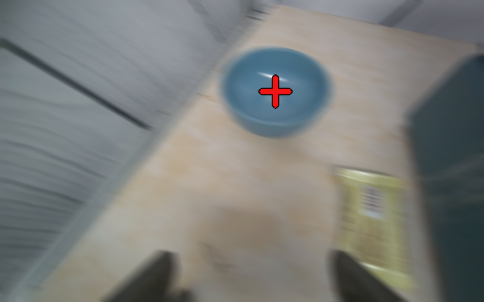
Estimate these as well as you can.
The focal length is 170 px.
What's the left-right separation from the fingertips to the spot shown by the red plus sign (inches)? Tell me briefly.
Something like 1.5 inches to the right.
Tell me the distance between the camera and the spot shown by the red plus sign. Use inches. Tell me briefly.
Maybe 8.8 inches.
